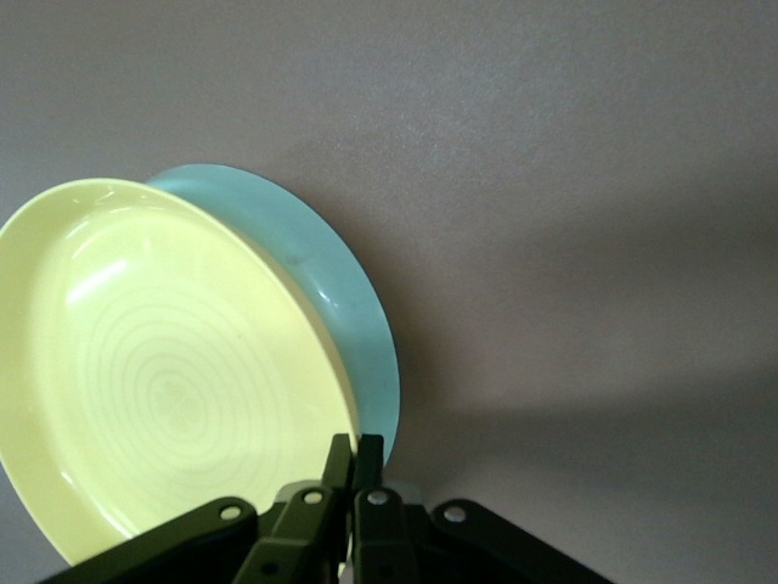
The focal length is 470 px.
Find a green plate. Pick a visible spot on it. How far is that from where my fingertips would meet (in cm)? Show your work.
Where the fingertips would meet: pixel (361, 465), depth ≈ 16.4 cm
Green plate: pixel (330, 293), depth ≈ 18.0 cm
Ahead = object depth - fingertip depth = 18.0 - 16.4 = 1.6 cm
Right of the fingertips ≈ -1.3 cm
Down from the fingertips ≈ -6.0 cm
Straight-line distance = √(ahead² + right² + down²) = √(1.6² + (-1.3)² + (-6.0)²) = 6.3 cm
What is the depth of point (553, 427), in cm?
17.0
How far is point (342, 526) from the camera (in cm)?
12.2
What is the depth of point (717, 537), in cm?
15.6
